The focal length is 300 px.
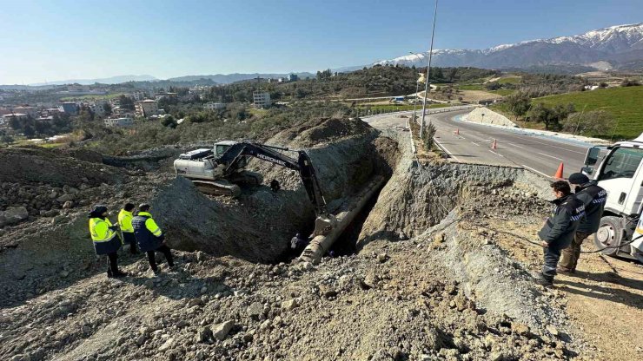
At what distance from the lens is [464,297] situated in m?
6.14

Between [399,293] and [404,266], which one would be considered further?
[404,266]

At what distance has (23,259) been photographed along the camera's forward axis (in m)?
7.36

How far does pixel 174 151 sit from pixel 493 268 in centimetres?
2052

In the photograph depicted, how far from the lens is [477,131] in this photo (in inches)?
1061

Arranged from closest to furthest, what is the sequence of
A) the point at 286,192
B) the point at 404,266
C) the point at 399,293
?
the point at 399,293 < the point at 404,266 < the point at 286,192

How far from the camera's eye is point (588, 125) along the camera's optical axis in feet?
80.5

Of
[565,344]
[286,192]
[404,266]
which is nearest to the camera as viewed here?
[565,344]

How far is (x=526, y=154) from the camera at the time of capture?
16.2 meters

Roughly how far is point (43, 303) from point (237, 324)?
436cm

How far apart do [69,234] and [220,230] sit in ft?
15.2

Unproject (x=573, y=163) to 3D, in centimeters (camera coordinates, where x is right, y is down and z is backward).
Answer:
(1200, -81, -1424)

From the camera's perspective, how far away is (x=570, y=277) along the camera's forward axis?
21.0ft

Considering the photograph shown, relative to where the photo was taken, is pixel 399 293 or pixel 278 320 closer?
pixel 278 320

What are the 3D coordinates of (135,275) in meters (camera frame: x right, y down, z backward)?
(-4.63, 2.36, -7.42)

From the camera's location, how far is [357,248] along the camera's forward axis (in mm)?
12930

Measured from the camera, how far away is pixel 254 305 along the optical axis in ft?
19.3

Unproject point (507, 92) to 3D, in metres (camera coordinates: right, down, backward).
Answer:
(48.06, -22.74, -77.00)

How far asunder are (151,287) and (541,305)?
817cm

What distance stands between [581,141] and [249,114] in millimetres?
45193

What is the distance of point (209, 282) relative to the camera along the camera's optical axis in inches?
282

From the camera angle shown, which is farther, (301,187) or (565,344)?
(301,187)

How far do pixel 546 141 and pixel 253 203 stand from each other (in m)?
20.7
